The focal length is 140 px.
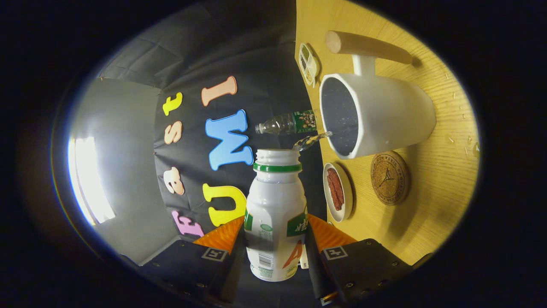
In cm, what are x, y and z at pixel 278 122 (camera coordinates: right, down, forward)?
(0.3, -9.7, 31.0)

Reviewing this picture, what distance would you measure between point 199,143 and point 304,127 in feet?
2.522

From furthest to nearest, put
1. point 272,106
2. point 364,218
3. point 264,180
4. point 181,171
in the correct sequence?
1. point 181,171
2. point 272,106
3. point 364,218
4. point 264,180

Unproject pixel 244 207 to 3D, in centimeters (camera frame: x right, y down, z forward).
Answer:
(-19.6, 32.5, 76.2)

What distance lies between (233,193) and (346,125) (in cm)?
78.5

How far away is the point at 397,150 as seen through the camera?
0.111 m

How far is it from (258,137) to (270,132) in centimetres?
43.2

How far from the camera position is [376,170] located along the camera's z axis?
6.47 inches

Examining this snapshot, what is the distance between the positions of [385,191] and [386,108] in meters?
0.145

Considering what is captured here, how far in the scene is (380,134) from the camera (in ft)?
0.200

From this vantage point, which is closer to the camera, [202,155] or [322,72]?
[322,72]

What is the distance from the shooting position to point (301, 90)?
700 millimetres

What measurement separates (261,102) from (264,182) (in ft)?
2.495

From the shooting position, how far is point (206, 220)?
813 millimetres

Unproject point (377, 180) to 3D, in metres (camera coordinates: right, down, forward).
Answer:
(0.143, 0.035, 0.164)

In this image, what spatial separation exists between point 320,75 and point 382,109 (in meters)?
0.338

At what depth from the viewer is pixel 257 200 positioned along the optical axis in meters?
0.092

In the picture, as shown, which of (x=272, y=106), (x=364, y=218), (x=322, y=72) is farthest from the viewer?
(x=272, y=106)

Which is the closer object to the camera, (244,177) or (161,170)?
(244,177)

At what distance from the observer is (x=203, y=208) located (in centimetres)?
81.5

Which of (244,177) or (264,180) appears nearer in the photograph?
(264,180)

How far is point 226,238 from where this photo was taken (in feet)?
0.276

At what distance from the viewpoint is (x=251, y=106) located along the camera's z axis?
0.752 m
